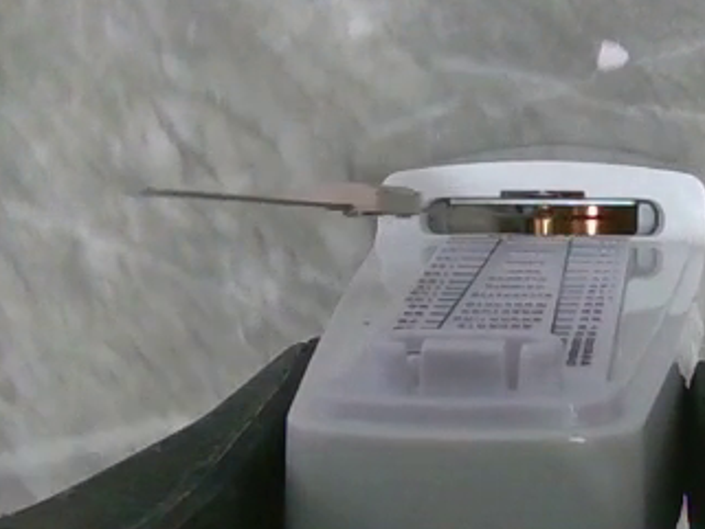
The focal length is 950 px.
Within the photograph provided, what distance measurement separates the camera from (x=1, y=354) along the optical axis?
13.86 inches

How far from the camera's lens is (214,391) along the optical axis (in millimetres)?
327

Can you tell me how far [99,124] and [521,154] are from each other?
5.61 inches

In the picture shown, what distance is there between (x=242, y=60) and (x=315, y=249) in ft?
0.217

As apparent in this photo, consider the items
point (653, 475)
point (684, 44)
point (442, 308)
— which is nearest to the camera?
point (653, 475)

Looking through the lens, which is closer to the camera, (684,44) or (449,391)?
(449,391)

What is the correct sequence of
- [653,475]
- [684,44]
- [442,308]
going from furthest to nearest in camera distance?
[684,44] → [442,308] → [653,475]

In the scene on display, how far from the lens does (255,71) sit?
1.052 ft

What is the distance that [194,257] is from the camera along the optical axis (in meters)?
0.329

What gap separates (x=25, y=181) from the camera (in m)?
0.348

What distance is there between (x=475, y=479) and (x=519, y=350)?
1.7 centimetres

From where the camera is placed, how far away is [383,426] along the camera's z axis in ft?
0.319

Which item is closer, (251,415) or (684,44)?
(251,415)

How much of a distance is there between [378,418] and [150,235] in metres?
0.245

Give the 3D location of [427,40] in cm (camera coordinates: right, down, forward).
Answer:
(2.4, -7.1, 30.2)

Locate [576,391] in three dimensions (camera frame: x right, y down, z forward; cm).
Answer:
(2.3, 1.3, 9.6)

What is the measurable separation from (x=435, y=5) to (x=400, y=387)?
0.222 meters

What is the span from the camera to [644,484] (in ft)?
0.306

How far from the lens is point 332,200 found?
0.312 meters

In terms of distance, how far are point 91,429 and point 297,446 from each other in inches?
10.04

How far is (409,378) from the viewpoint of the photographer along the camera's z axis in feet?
0.337

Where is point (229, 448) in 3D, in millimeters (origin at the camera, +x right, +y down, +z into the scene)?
(-13, 20, 107)
